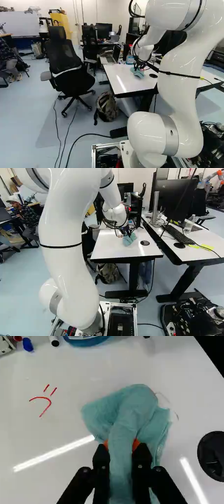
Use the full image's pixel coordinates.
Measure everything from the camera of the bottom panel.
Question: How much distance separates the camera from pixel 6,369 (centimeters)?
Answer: 27.9 centimeters

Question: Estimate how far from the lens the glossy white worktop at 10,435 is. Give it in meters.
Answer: 0.245 meters

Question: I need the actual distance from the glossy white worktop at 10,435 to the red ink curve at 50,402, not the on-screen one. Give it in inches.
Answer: 3.9 inches

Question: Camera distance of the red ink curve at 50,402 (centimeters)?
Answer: 25.2 centimeters

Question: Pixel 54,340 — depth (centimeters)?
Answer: 26.9 centimeters

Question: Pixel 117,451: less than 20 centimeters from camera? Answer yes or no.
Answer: yes

